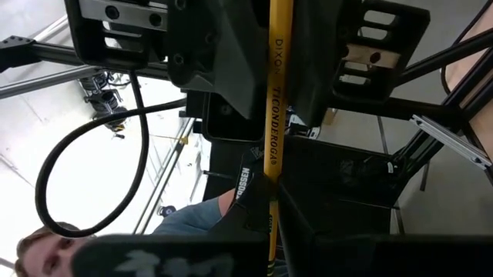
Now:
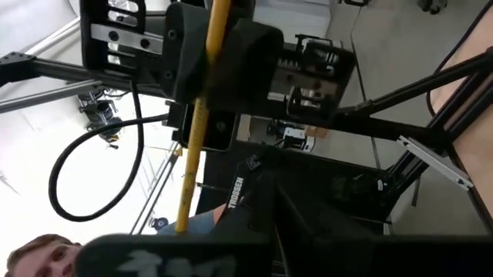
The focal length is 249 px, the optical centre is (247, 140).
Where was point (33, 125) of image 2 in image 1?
[40, 116]
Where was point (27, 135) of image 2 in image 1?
[34, 125]
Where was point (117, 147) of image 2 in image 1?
[123, 137]
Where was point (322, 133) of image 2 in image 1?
[329, 119]
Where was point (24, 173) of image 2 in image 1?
[33, 163]
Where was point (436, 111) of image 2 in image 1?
[451, 89]
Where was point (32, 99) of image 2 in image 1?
[34, 84]
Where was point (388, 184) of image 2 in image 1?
[398, 166]
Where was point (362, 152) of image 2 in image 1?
[369, 138]
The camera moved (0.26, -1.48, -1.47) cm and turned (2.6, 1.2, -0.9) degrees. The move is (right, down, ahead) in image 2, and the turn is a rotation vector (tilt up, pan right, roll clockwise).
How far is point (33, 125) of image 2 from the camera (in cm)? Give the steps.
In image 1: (40, 116)
Lens distortion: small
With the camera's turn undone = (40, 116) rotated by (-2.6, -1.2, 0.9) degrees = (32, 124)
Disparity in x = 32 - 33 = -1 px, too small to triangulate
Estimated depth ≈ 206.4 cm
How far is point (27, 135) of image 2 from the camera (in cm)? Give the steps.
In image 1: (34, 125)
Lens distortion: small
With the camera's turn undone = (34, 125) rotated by (-2.6, -1.2, 0.9) degrees = (25, 133)
Disparity in x = 25 - 27 = -2 px, too small to triangulate
Estimated depth ≈ 202.8 cm
